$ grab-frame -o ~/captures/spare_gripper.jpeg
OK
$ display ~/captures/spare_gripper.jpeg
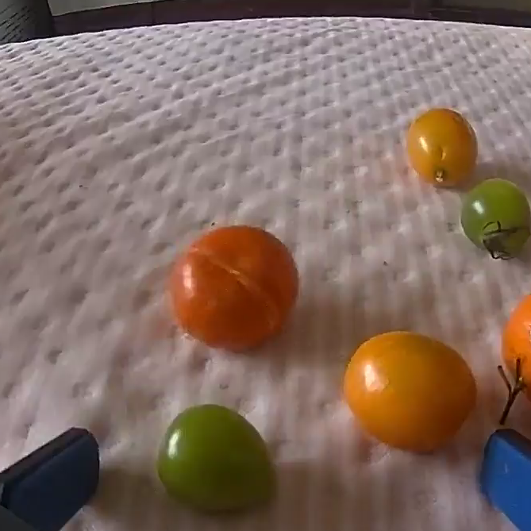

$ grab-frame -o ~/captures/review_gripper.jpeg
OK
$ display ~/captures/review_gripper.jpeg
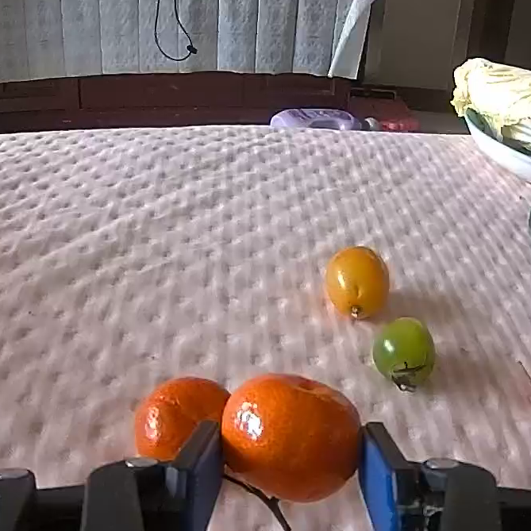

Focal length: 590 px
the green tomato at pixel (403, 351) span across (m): 0.029
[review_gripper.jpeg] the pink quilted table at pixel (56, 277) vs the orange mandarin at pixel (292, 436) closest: orange mandarin
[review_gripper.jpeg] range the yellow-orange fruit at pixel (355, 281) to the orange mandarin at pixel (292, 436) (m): 0.159
